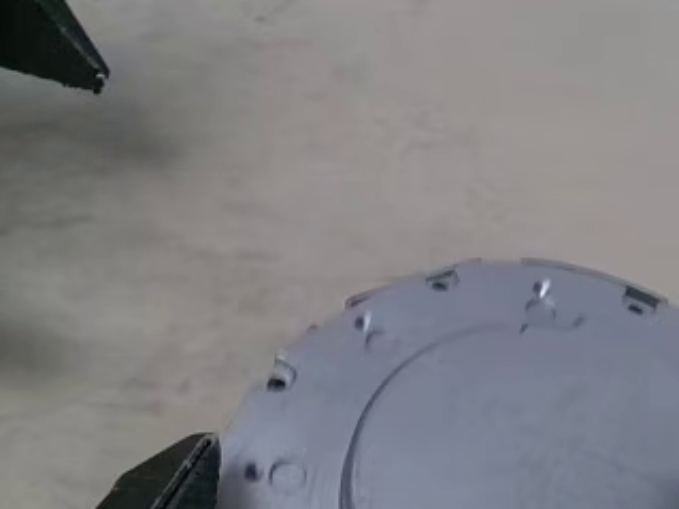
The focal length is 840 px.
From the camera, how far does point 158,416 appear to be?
0.512 ft

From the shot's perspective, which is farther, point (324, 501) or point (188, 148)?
point (188, 148)

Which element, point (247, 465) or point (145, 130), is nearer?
point (247, 465)

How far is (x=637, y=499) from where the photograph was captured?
0.327 feet

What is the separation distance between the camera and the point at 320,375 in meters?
0.115

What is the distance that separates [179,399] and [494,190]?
93 millimetres

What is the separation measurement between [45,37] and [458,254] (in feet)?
0.321

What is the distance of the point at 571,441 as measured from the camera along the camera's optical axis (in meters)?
0.104

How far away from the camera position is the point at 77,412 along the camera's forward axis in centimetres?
15.6

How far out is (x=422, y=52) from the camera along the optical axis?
0.802 ft

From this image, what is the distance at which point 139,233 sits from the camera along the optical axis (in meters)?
0.191

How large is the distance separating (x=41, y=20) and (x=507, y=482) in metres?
0.133

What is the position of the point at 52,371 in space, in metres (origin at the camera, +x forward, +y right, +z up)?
(0.163, -0.056, -0.023)

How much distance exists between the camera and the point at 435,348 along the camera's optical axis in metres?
0.114

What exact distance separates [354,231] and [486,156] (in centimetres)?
4.3

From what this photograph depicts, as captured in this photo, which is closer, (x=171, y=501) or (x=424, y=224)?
(x=171, y=501)

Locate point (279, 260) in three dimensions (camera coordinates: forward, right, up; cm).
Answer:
(18.7, -1.3, -0.2)

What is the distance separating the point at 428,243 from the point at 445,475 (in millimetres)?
96

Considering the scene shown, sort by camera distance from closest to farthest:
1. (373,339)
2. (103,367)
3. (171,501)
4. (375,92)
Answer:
(171,501), (373,339), (103,367), (375,92)

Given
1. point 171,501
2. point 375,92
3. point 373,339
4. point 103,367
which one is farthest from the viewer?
point 375,92

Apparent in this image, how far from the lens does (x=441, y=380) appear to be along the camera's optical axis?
0.362 feet

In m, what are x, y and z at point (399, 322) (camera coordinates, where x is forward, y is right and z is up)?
(0.121, 0.009, -0.010)

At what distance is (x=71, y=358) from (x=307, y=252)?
5.6 centimetres
